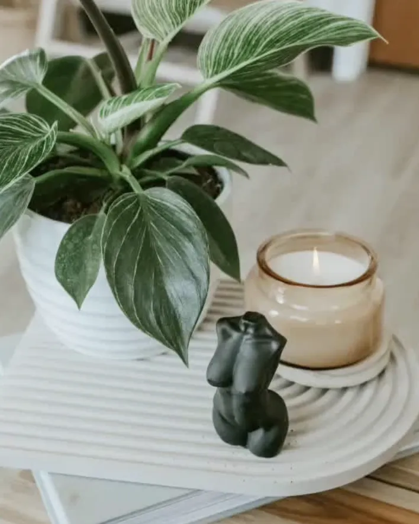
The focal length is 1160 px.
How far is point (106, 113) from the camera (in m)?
0.740
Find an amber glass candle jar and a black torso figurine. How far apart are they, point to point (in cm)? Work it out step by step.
Amber glass candle jar: at (319, 296), depth ≈ 77.9 cm
Black torso figurine: at (248, 385), depth ≈ 70.7 cm
Difference across the image ≈ 7.2 cm
Depth difference = 77.9 - 70.7 = 7.2 cm
Distance = √(difference across the image² + depth difference²) = √(7.2² + 7.2²) = 10.2 cm
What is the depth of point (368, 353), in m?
0.801
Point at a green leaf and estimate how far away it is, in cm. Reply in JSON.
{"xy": [157, 264], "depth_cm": 71.2}
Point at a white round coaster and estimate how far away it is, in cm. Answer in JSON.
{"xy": [342, 372], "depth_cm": 78.6}
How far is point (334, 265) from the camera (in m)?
0.825
